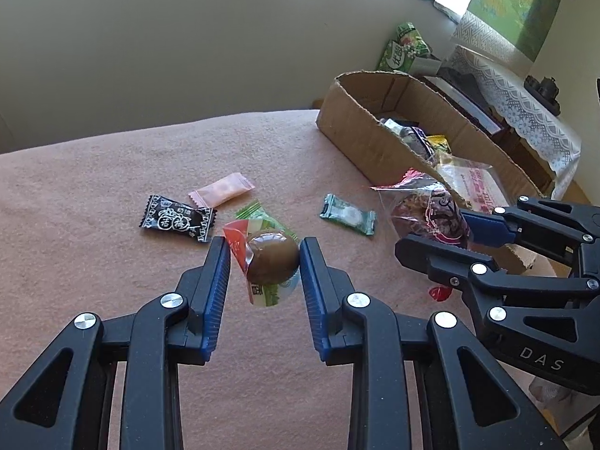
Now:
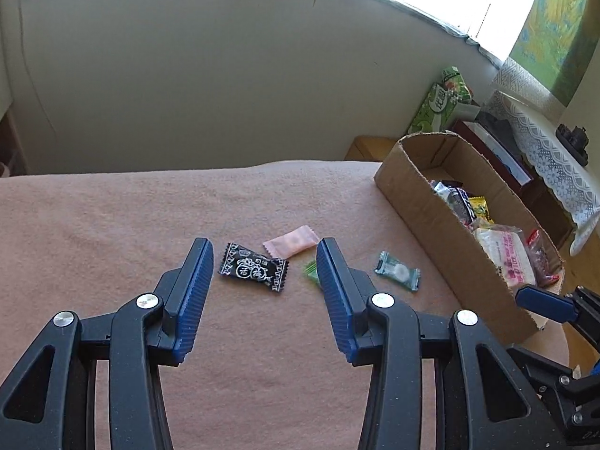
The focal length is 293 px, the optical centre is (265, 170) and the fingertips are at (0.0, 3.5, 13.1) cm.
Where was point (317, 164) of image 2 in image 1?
[253, 114]
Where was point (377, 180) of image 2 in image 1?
[319, 123]
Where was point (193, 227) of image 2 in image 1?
[117, 184]
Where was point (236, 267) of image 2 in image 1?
[157, 219]
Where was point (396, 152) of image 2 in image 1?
[333, 89]
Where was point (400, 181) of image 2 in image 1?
[342, 119]
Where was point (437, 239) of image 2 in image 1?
[391, 177]
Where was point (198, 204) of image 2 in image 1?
[124, 162]
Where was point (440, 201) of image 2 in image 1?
[388, 135]
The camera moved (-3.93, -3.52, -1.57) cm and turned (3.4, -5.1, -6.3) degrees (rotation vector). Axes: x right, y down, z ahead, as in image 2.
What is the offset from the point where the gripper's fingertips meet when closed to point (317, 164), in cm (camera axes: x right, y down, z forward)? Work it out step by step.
Same point in image 1: (253, 114)
Lens distortion: small
Without the rotation = (253, 114) rotated by (-3.4, 5.1, 6.3) degrees = (284, 132)
Parallax in x = 284 - 317 = -33 px
Pixels from centre = 284 - 265 = 19 px
Depth = (focal length * move right - pixels from centre * move ahead) / parallax = (293 * (-3.93) - 19 * (-1.57)) / (-33) = (-1151.49 - (-29.83)) / (-33) = -1121.66 / (-33) = 34.0 cm
Right of the camera = (x - centre x) * depth / focal length = (317 - 265) * 34.0 / 293 = 6.0 cm
Down from the camera = (y - centre y) * depth / focal length = (164 - 170) * 34.0 / 293 = -0.7 cm
Offset = (right, down, depth) - fingertips = (6.0, -0.7, 34.0) - (0.0, 3.5, 13.1) = (6.0, -4.2, 20.9) cm
Would closing now pinch that exact spot? no
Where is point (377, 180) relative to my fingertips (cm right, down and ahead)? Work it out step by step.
Same point in image 1: (319, 123)
Lens distortion: small
Without the rotation = (319, 123) rotated by (-3.4, 5.1, 6.3) degrees = (350, 148)
Parallax in y = 148 - 180 = -32 px
Pixels from centre = 148 - 170 = -22 px
Depth = (focal length * move down - pixels from centre * move ahead) / parallax = (293 * (-3.52) - (-22) * (-1.57)) / (-32) = (-1031.36 - 34.54) / (-32) = -1065.9 / (-32) = 33.3 cm
Right of the camera ~ 13.4 cm
Down from the camera ~ 1.2 cm
Offset = (right, down, depth) - fingertips = (13.4, 1.2, 33.3) - (0.0, 3.5, 13.1) = (13.4, -2.3, 20.2) cm
Would closing now pinch that exact spot? no
